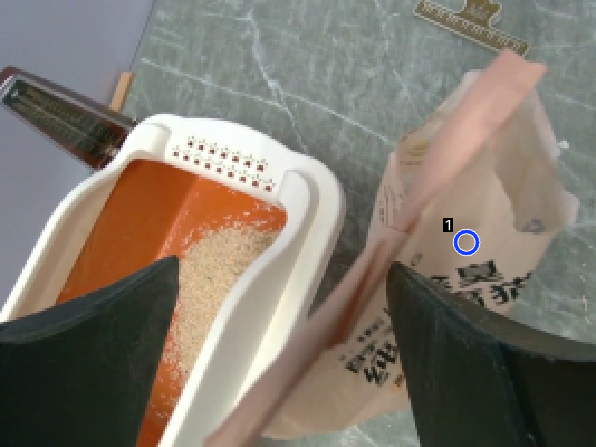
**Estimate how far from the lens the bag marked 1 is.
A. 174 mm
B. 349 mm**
A

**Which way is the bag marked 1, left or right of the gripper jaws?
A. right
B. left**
A

